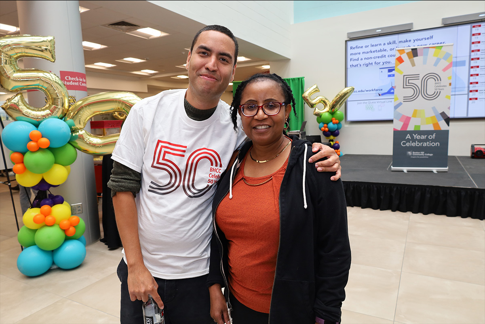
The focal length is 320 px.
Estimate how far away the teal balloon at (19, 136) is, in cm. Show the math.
Edges: (24, 121), (11, 150)
True size: about 24.5 cm
Apparent size = sqrt((24 - 11)^2 + (150 - 121)^2) = 32 px
Distance = focal length * true size / apparent size = 320 * 24.5 / 32 = 245.0 cm
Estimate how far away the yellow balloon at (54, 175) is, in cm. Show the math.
Edges: (42, 173), (69, 173)
True size: about 22.2 cm
Apparent size = 69 - 42 = 27 px
Distance = focal length * true size / apparent size = 320 * 22.2 / 27 = 263.1 cm
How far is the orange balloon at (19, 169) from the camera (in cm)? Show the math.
Edges: (12, 168), (26, 168)
True size: about 11.0 cm
Apparent size = 26 - 12 = 14 px
Distance = focal length * true size / apparent size = 320 * 11.0 / 14 = 251.4 cm
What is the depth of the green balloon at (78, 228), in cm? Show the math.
Edges: (82, 218), (66, 239)
True size: about 23.4 cm
Apparent size = sqrt((82 - 66)^2 + (239 - 218)^2) = 26 px
Distance = focal length * true size / apparent size = 320 * 23.4 / 26 = 288.0 cm
